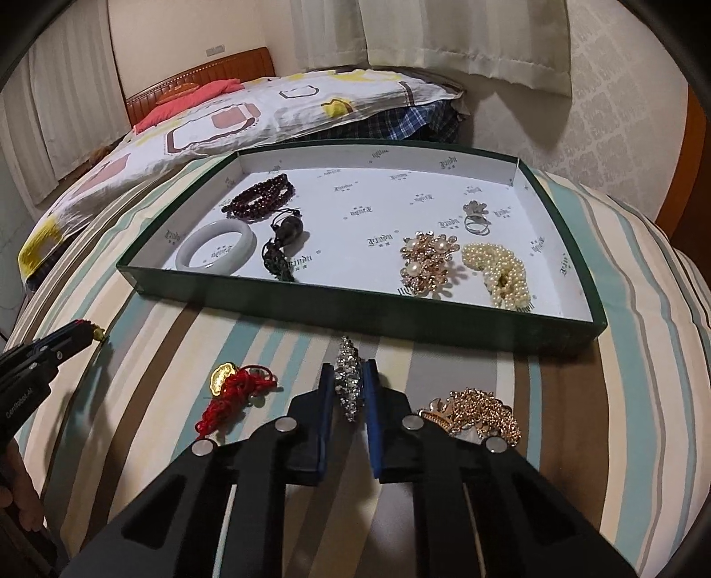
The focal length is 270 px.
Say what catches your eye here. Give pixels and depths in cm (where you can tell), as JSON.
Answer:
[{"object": "gold ingot", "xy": [221, 378], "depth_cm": 12.8}, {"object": "green box", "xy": [311, 307], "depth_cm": 13.3}, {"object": "white bangle", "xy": [217, 245]}, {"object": "ring", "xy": [476, 218]}, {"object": "pearl-and-gold brooch", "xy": [427, 262], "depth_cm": 15.7}, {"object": "silver rhinestone brooch", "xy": [349, 385], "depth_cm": 11.5}]

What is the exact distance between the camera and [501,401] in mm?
107

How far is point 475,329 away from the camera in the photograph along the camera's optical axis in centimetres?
11.6

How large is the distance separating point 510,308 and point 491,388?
0.049m

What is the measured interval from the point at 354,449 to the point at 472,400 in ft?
0.190

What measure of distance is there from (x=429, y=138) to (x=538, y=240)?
0.741 m

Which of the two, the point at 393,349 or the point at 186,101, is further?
the point at 186,101

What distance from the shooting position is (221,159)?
1.229 feet

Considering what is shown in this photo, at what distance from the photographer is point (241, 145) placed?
1.730 ft

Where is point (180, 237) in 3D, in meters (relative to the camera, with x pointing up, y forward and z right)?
(0.066, 0.226, -0.163)

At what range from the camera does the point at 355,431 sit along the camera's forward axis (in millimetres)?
113

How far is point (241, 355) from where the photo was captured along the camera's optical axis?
0.143 meters

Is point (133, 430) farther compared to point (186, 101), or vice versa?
point (186, 101)

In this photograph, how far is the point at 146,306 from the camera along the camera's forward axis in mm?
176

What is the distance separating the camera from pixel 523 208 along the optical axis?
0.208 m

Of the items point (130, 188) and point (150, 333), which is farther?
point (130, 188)

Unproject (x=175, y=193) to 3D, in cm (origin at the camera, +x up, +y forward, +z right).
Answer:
(16.2, 31.5, -24.9)

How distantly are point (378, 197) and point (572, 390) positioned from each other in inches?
8.33
